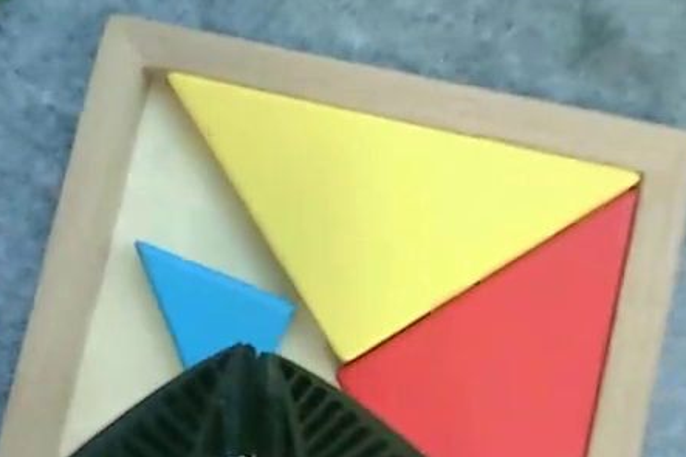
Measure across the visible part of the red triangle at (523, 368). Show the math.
True size ~ 4.1 cm
Endpoints: (388, 341), (600, 384)
Size in pixels = sqrt((600 - 388)**2 + (384 - 341)**2) = 216 px
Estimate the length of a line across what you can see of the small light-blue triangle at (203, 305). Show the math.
True size ~ 2.0 cm
Endpoints: (181, 362), (217, 271)
Size in pixels = sqrt((217 - 181)**2 + (362 - 271)**2) = 98 px
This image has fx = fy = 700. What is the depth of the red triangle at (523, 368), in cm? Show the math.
Distance = focal length * true size / size in pixels = 700 * 4.1 / 216 = 13.3 cm
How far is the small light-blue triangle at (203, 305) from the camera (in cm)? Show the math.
Distance = focal length * true size / size in pixels = 700 * 2.0 / 98 = 14.3 cm
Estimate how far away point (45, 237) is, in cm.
14.9
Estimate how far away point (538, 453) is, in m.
0.133
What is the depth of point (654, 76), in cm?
14.8
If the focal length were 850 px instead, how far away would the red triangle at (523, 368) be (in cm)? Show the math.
Distance = focal length * true size / size in pixels = 850 * 4.1 / 216 = 16.1 cm
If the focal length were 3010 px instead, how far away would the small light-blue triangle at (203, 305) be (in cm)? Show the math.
Distance = focal length * true size / size in pixels = 3010 * 2.0 / 98 = 61.4 cm
